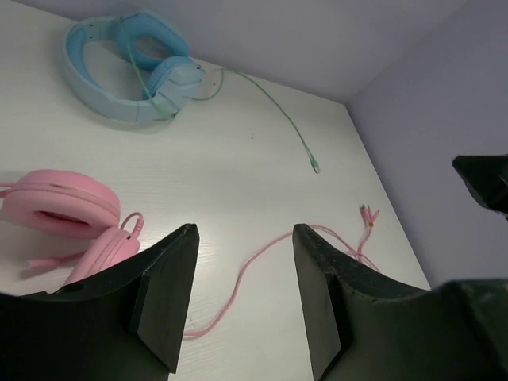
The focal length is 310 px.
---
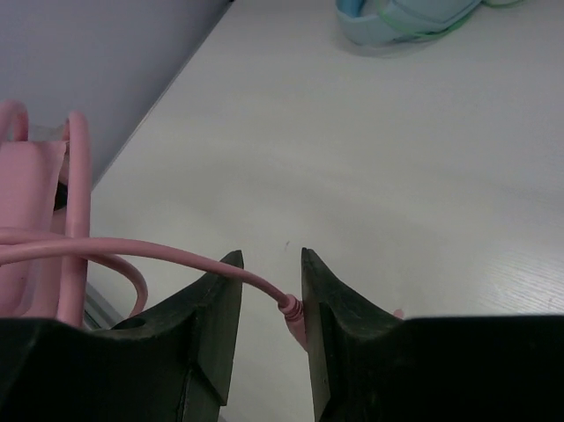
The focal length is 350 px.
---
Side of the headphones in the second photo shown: right.
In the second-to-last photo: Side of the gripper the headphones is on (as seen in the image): left
